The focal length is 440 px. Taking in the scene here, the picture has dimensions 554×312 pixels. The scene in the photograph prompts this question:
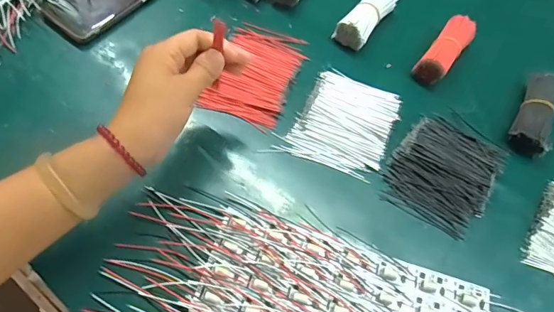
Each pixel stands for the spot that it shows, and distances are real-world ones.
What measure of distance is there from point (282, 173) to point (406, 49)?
0.744 feet

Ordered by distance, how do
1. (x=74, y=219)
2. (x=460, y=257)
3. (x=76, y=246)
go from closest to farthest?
(x=74, y=219) → (x=76, y=246) → (x=460, y=257)

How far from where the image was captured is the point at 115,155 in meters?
0.331

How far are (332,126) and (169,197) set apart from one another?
17.7 centimetres

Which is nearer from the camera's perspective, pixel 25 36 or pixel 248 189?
pixel 248 189

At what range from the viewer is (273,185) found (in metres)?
0.427

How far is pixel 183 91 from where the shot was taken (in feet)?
1.146

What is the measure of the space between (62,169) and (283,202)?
0.642 feet

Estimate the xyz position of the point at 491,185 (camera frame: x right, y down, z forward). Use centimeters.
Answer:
(20.8, 2.9, 43.3)

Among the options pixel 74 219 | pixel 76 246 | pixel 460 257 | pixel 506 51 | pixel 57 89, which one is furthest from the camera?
pixel 506 51

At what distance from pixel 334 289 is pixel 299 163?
12.5cm

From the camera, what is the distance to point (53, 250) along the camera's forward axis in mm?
368

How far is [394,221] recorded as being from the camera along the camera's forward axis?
0.426 m

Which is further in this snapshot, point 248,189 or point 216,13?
point 216,13

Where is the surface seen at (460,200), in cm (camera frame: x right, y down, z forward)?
(17.6, 4.3, 42.7)

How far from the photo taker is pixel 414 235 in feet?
1.382

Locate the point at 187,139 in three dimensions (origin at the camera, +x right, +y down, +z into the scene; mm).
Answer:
(-92, -17, 447)

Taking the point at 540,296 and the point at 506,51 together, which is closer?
the point at 540,296

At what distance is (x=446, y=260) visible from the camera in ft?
1.354

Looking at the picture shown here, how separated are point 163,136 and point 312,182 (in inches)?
6.24

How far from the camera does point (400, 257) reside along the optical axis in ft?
1.347

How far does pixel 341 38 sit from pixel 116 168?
11.87 inches

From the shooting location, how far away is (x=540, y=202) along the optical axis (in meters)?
0.440
